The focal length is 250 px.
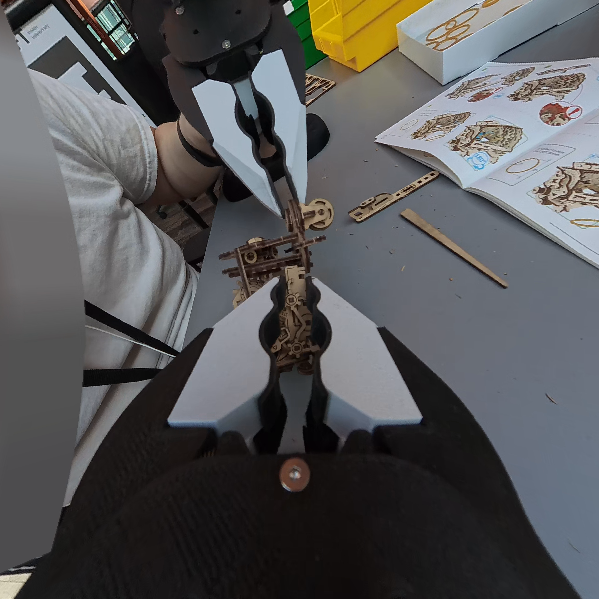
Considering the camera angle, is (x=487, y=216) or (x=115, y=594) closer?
(x=115, y=594)

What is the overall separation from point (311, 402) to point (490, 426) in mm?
100

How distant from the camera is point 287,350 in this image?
0.15 metres

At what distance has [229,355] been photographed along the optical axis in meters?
0.08

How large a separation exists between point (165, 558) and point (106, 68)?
937 mm

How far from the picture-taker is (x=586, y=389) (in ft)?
0.39

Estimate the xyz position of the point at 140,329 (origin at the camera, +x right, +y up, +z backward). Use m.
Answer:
(-0.175, -0.033, -0.276)

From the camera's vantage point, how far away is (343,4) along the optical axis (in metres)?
0.36

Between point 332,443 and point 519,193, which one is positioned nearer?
point 332,443

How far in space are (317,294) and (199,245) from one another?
554 mm

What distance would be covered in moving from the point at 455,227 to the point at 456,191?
0.04m

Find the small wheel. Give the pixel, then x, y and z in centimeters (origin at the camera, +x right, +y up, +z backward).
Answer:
[319,214], at (1.3, 5.5, -16.3)

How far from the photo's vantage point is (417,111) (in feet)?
0.97

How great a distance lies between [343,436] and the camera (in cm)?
7.5

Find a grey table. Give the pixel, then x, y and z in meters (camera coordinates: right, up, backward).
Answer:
(421, 324), at (0.081, -0.017, -0.167)

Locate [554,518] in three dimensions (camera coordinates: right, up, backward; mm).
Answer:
(104, -89, -102)

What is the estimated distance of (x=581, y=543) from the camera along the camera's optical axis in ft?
0.32

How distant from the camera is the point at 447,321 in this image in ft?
0.53

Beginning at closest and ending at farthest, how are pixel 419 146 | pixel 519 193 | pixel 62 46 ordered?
pixel 519 193 < pixel 419 146 < pixel 62 46
